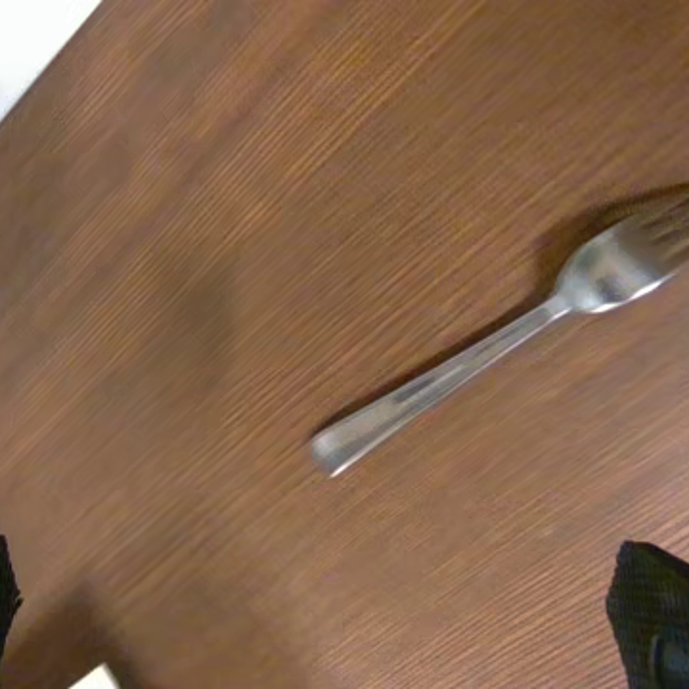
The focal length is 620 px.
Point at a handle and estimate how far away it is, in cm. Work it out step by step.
Position in the image: (364, 429)
Endpoints: (319, 460), (528, 312)
Apparent span = √((528 - 319)² + (460 - 312)²) = 256 px
True span ≈ 10.8 cm
Distance from the camera = focal length · true span / apparent span = 620 · 10.8 / 256 = 26.2 cm
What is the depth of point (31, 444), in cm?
32.6
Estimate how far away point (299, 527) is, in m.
0.279
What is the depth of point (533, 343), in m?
0.248
